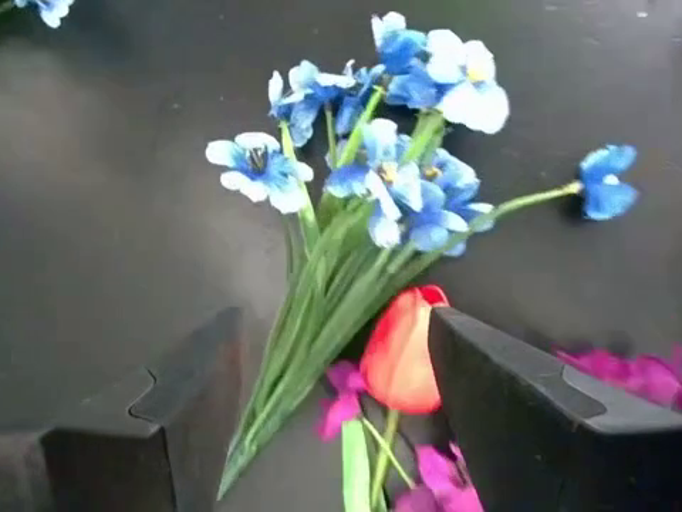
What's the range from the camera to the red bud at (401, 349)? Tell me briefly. 17.4 centimeters from the camera.
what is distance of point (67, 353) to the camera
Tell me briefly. Close to 22.0 centimeters.
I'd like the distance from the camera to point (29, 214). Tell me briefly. Depth: 23.2 centimeters.
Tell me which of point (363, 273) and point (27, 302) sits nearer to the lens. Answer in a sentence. It's point (363, 273).
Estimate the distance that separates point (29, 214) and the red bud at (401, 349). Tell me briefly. 20.5 centimeters
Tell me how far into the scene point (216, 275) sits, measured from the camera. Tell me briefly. Roughly 21.3 centimeters.
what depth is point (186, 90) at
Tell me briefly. Around 22.5 centimeters.
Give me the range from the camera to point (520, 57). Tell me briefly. Around 20.4 centimeters.
